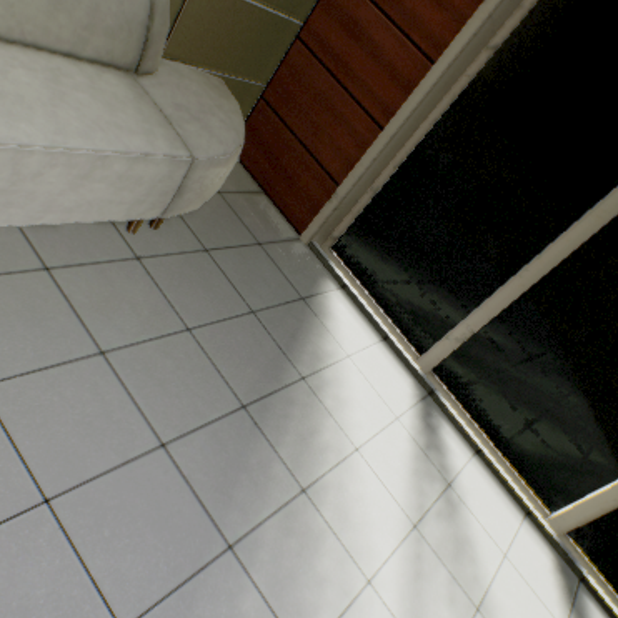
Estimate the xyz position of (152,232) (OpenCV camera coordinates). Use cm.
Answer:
(-90, -44, 314)

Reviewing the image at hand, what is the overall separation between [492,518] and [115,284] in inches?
101

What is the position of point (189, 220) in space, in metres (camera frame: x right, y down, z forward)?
(-0.75, -0.55, 3.42)

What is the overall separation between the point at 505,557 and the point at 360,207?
2.51 m

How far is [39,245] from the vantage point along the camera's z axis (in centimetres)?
259

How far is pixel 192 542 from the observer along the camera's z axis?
2.05 meters

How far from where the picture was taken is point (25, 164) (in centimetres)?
214

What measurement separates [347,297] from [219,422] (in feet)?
5.62

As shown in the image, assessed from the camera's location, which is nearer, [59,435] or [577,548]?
[59,435]

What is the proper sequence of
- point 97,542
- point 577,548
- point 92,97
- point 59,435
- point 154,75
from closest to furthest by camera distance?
point 97,542, point 59,435, point 92,97, point 154,75, point 577,548

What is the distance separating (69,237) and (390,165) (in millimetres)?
2150

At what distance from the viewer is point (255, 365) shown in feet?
9.50

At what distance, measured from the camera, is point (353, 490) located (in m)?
2.70

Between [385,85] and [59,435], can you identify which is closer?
[59,435]

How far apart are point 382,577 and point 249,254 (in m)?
2.10

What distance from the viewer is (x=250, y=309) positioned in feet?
10.5

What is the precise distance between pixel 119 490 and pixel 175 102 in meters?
2.03

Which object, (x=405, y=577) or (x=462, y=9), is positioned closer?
(x=405, y=577)

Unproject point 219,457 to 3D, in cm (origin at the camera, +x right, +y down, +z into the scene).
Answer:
(-40, 66, 237)

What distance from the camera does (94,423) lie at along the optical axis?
2.14 m

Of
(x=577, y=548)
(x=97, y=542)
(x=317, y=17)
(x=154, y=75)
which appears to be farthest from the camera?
(x=317, y=17)

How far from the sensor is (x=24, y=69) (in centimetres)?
231

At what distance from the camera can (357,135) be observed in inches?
145
